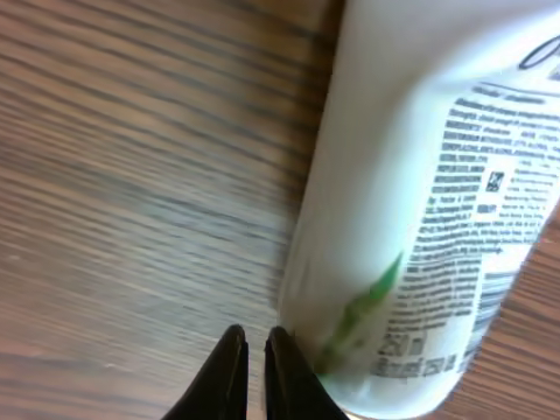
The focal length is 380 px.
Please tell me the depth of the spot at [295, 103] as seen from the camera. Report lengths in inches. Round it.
Approximately 4 inches.
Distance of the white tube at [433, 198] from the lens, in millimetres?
Looks like 95 millimetres.
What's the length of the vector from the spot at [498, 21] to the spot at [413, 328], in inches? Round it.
Close to 3 inches.
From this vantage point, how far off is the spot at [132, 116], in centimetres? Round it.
The depth is 11 centimetres.
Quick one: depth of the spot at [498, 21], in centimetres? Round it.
Estimated at 9 centimetres.
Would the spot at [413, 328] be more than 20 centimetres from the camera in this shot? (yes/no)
No.
